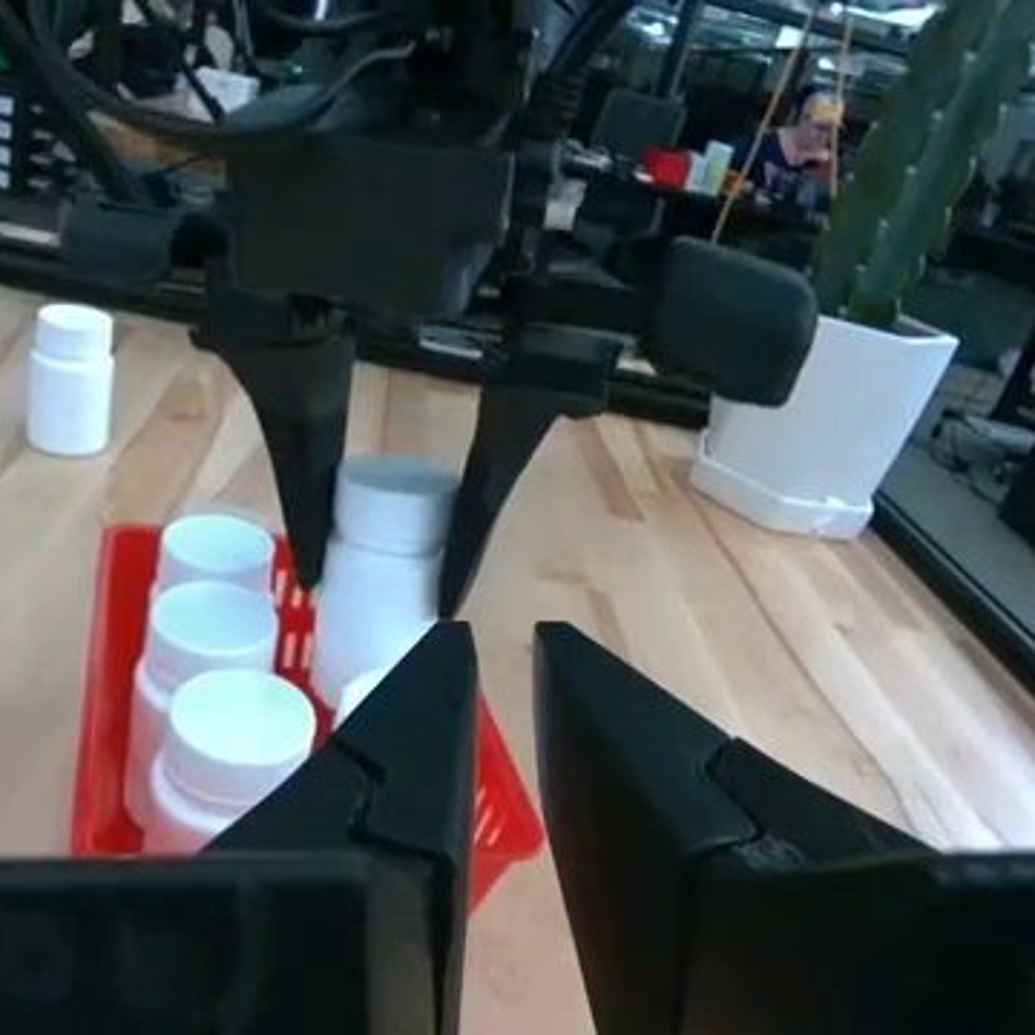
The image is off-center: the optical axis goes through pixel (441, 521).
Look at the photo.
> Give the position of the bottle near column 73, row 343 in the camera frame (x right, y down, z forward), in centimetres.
(-18.2, -8.7, 47.1)
